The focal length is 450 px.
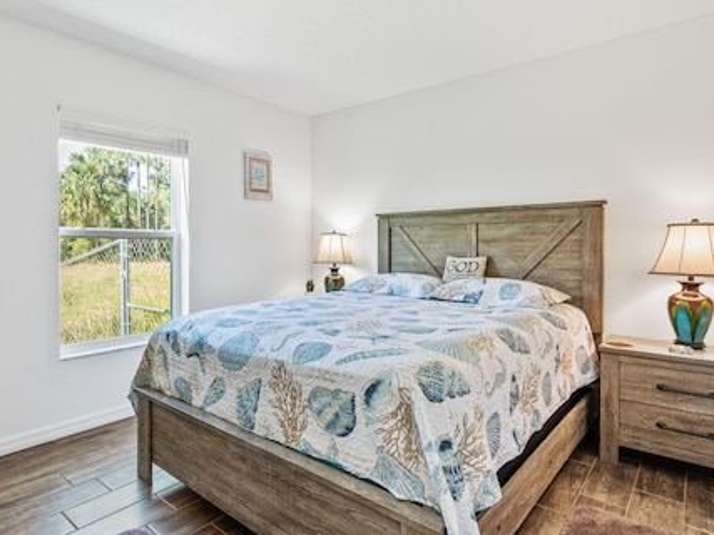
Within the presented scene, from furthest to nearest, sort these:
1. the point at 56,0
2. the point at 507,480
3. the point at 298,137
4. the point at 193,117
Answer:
the point at 298,137
the point at 193,117
the point at 56,0
the point at 507,480

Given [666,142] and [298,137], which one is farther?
[298,137]

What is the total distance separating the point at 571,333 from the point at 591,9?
185 cm

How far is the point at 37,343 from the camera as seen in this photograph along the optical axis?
267 cm

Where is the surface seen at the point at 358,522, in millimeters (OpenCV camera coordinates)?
(-4, 812, 1485)

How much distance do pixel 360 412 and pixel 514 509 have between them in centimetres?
85

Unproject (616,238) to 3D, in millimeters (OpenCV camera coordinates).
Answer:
(1680, -201, 3129)

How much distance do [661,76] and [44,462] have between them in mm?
4338

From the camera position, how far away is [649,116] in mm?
2995

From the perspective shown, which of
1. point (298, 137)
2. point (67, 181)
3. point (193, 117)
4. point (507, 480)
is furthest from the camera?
point (298, 137)

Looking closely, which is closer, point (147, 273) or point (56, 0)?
point (56, 0)

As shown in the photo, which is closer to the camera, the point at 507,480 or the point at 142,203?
the point at 507,480

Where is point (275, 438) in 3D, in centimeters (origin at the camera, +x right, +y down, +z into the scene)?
(-32, 64, 171)

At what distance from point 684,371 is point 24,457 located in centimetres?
365

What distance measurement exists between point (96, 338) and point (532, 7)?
3500 millimetres

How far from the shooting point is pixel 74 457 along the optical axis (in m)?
2.52

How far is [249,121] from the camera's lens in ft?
13.2

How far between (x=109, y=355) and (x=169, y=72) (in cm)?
215

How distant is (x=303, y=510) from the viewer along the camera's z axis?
1.63 m

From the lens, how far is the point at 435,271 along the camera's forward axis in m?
3.83

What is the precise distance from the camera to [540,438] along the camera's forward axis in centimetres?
218

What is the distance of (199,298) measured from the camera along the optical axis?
359 centimetres

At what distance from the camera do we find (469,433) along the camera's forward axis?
1520 mm
